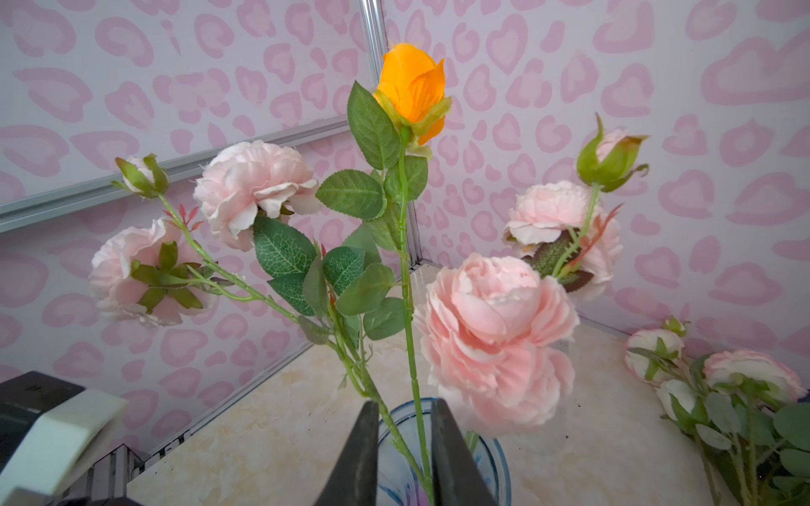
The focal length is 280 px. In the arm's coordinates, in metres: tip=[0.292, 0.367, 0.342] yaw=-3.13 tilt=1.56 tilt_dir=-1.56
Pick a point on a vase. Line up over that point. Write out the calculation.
Vase: at (395, 466)
Going straight down, the gripper lands: below the picture
Error right in the picture ≈ -0.030 m
Error up in the picture ≈ 0.057 m
Picture right, in the arm's axes = (cos(yaw), sin(yaw)) = (cos(-3.13), sin(-3.13)) = (-1.000, -0.012)
Picture up, in the arm's axes = (-sin(yaw), cos(yaw)) = (0.012, -1.000)
Move = error right × picture right + error up × picture up = -0.030 × (-1.000, -0.012) + 0.057 × (0.012, -1.000) = (0.031, -0.057) m
New position = tip + move = (0.292, 0.367) + (0.031, -0.057) = (0.323, 0.310) m
Distance to move = √(0.031² + (-0.057)²) = 0.065 m
Lined up before moving (within 0.02 m)? 0.065 ≥ 0.02, so no
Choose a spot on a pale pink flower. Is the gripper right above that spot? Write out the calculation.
Pale pink flower: at (257, 174)
Going straight down, the gripper lands: below the picture
Error right in the picture ≈ -0.071 m
Error up in the picture ≈ 0.108 m
Picture right, in the arm's axes = (cos(yaw), sin(yaw)) = (cos(-3.13), sin(-3.13)) = (-1.000, -0.012)
Picture up, in the arm's axes = (-sin(yaw), cos(yaw)) = (0.012, -1.000)
Move = error right × picture right + error up × picture up = -0.071 × (-1.000, -0.012) + 0.108 × (0.012, -1.000) = (0.072, -0.107) m
New position = tip + move = (0.292, 0.367) + (0.072, -0.107) = (0.364, 0.260) m
Distance to move = √(0.072² + (-0.107)²) = 0.129 m
Lined up (within 0.02 m)? 0.129 ≥ 0.02, so no
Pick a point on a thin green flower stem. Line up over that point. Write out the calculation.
Thin green flower stem: at (212, 264)
Going straight down, the gripper lands: below the picture
Error right in the picture ≈ -0.141 m
Error up in the picture ≈ 0.127 m
Picture right, in the arm's axes = (cos(yaw), sin(yaw)) = (cos(-3.13), sin(-3.13)) = (-1.000, -0.012)
Picture up, in the arm's axes = (-sin(yaw), cos(yaw)) = (0.012, -1.000)
Move = error right × picture right + error up × picture up = -0.141 × (-1.000, -0.012) + 0.127 × (0.012, -1.000) = (0.143, -0.125) m
New position = tip + move = (0.292, 0.367) + (0.143, -0.125) = (0.435, 0.242) m
Distance to move = √(0.143² + (-0.125)²) = 0.190 m
Lined up before moving (within 0.02 m)? 0.190 ≥ 0.02, so no
